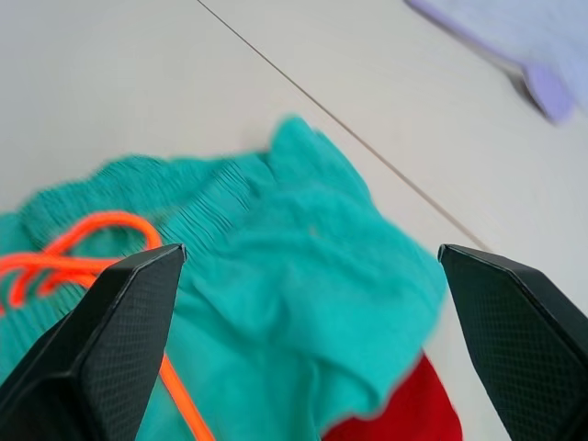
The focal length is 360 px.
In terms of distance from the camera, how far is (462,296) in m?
0.091

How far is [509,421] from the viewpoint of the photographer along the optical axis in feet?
0.229

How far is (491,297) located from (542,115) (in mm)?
493

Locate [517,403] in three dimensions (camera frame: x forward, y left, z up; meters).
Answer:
(0.069, -0.044, -0.036)

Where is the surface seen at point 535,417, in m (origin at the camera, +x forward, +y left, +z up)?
(0.065, -0.045, -0.037)

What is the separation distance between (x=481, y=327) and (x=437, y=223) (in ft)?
0.698

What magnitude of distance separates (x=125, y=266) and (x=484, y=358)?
0.082 meters

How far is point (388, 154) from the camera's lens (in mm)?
311

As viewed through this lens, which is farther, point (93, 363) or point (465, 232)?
point (465, 232)

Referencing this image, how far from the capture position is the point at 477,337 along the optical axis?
0.274 feet

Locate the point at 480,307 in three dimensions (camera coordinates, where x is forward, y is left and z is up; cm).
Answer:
(8.1, -4.3, -2.0)

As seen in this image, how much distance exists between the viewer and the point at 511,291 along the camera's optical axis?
0.070m

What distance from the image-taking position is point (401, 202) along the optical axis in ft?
0.926

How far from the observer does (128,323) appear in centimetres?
7.0

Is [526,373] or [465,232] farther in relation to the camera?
[465,232]

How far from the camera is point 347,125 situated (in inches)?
12.74

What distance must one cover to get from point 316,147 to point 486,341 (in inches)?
7.93

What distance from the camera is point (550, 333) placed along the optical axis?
0.203ft
